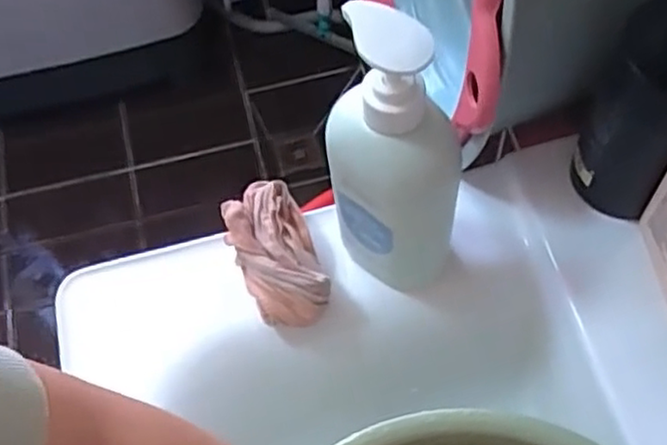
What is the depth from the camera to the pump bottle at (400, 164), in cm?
43.6
